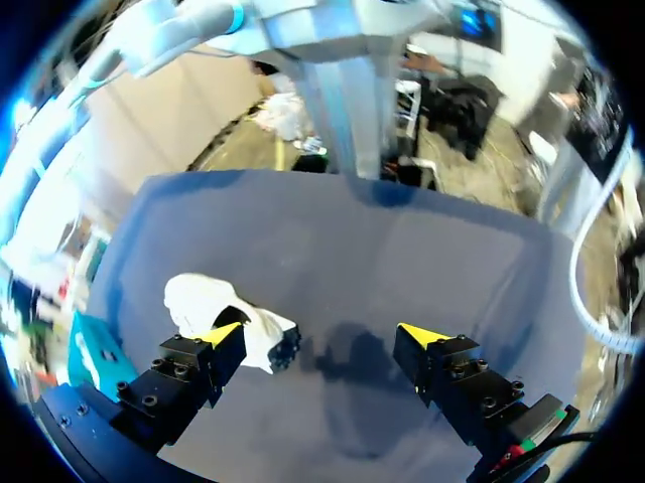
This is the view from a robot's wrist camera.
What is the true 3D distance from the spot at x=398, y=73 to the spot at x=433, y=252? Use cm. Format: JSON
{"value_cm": 55.0}
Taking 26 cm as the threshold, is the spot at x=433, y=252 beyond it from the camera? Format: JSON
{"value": true}
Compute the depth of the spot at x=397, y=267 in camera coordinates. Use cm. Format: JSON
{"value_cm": 33.8}
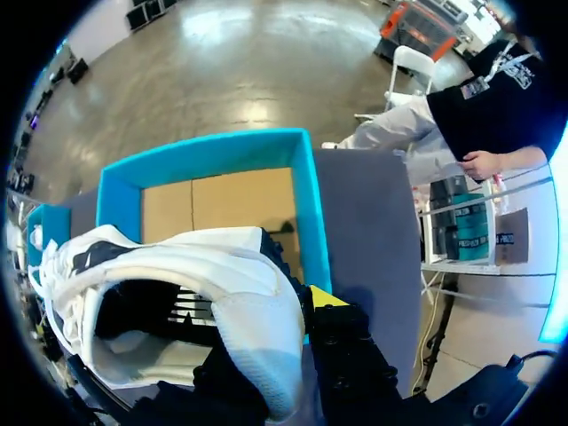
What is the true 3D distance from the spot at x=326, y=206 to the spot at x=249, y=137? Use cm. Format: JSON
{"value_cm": 21.6}
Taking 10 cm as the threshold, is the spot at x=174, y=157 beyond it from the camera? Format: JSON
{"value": true}
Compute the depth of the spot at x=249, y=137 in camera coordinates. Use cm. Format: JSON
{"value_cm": 24.5}
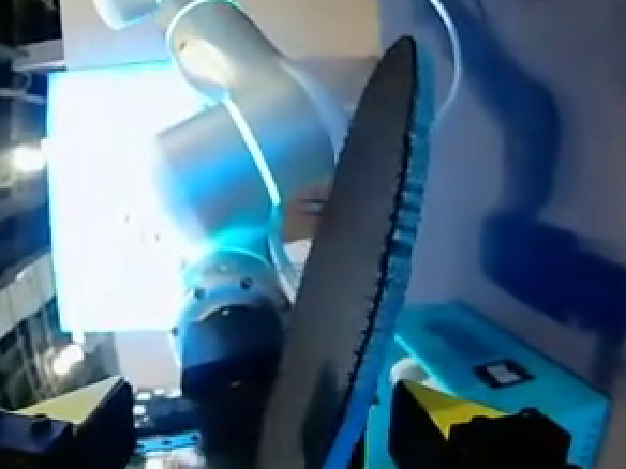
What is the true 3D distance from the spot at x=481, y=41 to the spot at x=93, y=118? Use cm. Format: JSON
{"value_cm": 143.8}
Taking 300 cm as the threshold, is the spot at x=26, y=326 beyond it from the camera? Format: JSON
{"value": true}
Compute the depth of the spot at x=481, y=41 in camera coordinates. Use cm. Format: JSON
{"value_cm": 54.1}
